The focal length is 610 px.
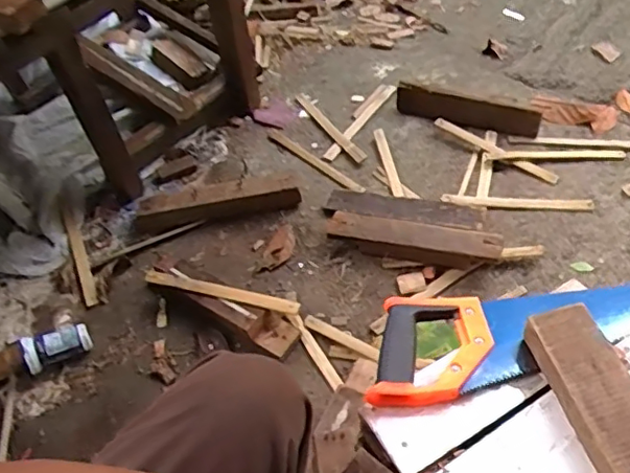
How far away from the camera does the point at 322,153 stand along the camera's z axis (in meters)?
1.381

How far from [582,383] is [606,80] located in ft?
3.869

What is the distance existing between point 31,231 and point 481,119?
97.9 centimetres

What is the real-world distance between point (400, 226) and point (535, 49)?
0.739 m

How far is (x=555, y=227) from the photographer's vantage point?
116.5cm

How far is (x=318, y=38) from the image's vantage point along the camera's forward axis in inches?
67.00

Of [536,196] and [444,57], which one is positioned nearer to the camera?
[536,196]

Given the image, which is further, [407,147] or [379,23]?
[379,23]

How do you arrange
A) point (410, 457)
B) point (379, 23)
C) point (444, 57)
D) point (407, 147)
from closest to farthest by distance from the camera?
point (410, 457), point (407, 147), point (444, 57), point (379, 23)

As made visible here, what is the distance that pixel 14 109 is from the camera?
1457 millimetres

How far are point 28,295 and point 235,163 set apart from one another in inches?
19.17

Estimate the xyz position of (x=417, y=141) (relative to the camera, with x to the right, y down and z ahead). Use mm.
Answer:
(228, -210, 1359)

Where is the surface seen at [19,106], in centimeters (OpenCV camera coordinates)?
(-67.5, -29.7, 144.9)

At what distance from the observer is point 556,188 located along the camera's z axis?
1216 millimetres

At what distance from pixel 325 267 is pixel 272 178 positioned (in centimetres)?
23.9

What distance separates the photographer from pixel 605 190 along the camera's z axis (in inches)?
47.40

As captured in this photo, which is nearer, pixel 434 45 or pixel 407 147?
pixel 407 147

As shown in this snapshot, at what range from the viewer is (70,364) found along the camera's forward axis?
107.3 cm

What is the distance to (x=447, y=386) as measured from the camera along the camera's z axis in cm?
58.7

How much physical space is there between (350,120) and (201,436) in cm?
109.6

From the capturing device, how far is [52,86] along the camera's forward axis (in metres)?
1.428

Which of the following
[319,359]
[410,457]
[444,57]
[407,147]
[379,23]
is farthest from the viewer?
[379,23]

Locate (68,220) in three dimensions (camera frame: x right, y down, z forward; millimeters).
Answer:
(-503, -33, 1286)
